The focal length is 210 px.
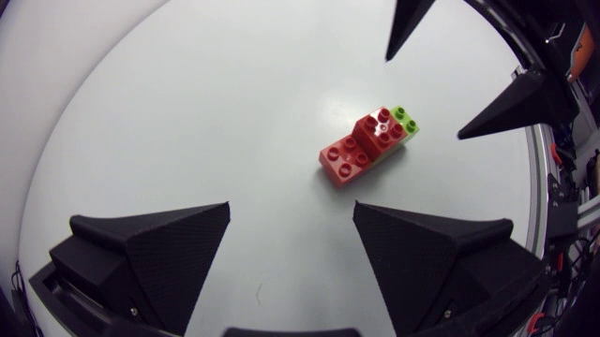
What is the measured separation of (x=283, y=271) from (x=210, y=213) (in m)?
0.098

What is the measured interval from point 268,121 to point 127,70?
0.978 feet

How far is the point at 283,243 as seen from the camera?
16.3 centimetres

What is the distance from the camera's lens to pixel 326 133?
0.666 feet

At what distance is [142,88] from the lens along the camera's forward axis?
25.1 cm

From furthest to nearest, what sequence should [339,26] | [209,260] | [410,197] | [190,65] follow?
[339,26] > [190,65] > [410,197] > [209,260]

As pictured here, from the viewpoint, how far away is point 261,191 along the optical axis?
0.598ft

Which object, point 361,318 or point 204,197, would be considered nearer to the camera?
point 361,318

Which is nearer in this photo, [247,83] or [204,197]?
[204,197]

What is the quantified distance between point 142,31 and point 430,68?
1.857 ft

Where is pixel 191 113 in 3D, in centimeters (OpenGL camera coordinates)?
(-11.2, 4.4, -22.2)

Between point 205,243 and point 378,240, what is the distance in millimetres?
75

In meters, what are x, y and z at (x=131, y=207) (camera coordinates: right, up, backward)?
(-0.171, -0.060, -0.178)

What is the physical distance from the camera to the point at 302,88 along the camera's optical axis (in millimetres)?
228

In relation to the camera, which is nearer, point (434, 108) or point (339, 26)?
point (434, 108)

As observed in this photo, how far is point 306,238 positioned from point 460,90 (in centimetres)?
29.0

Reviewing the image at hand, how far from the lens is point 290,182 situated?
185 mm

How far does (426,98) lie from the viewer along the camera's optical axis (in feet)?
0.716

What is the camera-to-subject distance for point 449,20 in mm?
321

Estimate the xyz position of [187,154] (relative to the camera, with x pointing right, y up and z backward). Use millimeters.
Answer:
(-104, -3, -201)

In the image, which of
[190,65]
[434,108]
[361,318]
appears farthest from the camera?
[190,65]

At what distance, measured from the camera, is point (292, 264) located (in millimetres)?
155

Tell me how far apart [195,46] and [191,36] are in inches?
1.63
